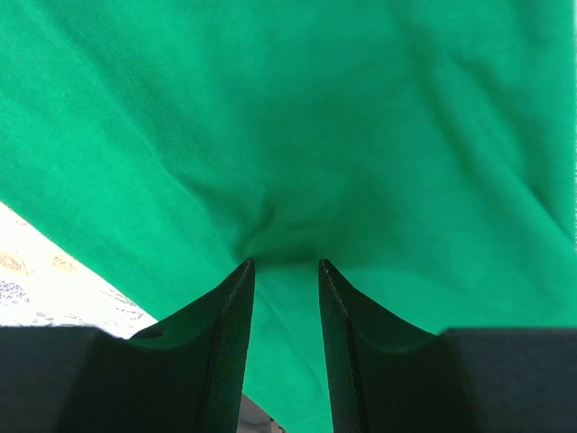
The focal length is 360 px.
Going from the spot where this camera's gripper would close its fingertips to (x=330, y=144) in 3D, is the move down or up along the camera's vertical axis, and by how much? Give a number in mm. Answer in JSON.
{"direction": "up", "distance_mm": 45}

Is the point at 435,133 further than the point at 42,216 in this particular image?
No

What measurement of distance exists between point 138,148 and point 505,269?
0.490 feet

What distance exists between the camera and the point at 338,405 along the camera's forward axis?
0.085 metres

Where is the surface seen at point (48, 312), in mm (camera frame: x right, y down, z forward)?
(-177, 67, 257)

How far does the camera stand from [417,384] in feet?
0.139

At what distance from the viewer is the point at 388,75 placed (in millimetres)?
104

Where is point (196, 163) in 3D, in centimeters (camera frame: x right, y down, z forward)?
(-3.5, -2.2, 13.5)

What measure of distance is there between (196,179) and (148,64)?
4.3 cm

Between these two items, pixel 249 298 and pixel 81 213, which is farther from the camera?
pixel 81 213

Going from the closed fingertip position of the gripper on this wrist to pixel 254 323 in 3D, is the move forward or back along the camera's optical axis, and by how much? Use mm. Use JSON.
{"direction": "forward", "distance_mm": 42}

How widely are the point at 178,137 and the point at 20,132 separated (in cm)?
7.2

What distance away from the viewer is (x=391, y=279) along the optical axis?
15.1 cm

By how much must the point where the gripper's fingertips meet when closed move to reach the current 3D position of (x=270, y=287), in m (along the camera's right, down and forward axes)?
(-0.008, 0.013, 0.023)

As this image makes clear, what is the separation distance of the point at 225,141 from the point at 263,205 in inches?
1.16

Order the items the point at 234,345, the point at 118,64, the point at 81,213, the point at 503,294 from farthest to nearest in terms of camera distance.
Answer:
the point at 81,213 > the point at 503,294 > the point at 118,64 > the point at 234,345

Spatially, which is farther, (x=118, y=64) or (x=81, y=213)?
(x=81, y=213)

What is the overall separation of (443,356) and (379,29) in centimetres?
9.0

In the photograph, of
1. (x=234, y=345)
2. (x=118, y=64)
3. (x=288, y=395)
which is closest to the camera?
(x=234, y=345)

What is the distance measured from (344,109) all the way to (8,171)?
5.99 inches

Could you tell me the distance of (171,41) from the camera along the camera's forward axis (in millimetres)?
109

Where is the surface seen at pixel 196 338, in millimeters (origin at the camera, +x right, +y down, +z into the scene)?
(-18, 23, 69)

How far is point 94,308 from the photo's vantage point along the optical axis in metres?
0.237

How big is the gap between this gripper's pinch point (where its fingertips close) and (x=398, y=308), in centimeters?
5.7

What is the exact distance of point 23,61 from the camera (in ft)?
0.407

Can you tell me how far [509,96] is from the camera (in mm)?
99

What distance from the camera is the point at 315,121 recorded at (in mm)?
117
